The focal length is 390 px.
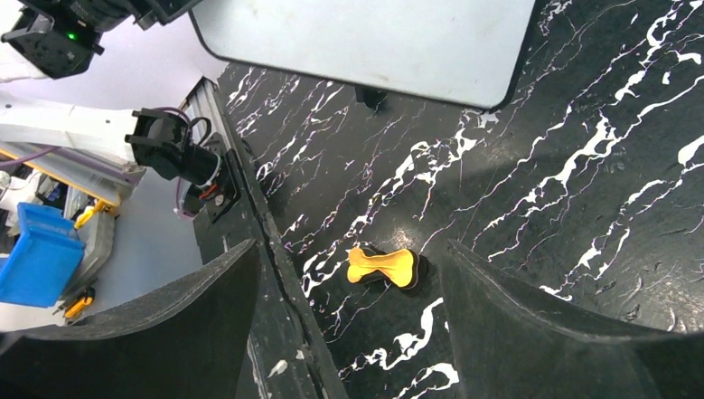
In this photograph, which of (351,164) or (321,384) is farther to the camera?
(351,164)

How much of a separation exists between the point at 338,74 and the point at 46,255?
770mm

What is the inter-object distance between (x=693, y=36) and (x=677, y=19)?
22mm

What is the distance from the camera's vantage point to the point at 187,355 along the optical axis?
84mm

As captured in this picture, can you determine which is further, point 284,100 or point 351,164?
point 284,100

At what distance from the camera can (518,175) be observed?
0.343m

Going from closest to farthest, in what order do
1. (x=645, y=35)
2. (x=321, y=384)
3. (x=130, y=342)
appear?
(x=130, y=342)
(x=645, y=35)
(x=321, y=384)

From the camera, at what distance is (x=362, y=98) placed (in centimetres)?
50.6

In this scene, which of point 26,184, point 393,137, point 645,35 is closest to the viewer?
point 645,35

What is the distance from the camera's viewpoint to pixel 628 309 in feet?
0.848

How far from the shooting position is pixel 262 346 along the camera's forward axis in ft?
1.516

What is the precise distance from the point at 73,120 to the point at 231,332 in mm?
584

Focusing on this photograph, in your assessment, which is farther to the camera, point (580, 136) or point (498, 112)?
point (498, 112)

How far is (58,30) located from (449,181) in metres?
0.413

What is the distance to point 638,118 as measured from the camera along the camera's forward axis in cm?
29.8

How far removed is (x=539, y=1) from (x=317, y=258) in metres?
0.329

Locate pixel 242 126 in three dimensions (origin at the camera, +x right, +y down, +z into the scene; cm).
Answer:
(-19.4, -13.0, 69.5)

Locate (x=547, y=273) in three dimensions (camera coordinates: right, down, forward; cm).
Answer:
(14.9, 5.7, 29.8)

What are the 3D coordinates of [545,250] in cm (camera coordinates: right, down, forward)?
(15.2, 4.0, 30.6)

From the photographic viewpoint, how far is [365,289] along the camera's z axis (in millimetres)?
398

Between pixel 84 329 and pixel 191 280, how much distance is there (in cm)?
3.9

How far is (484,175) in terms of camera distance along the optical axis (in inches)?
14.28

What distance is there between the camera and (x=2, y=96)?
53.1 centimetres
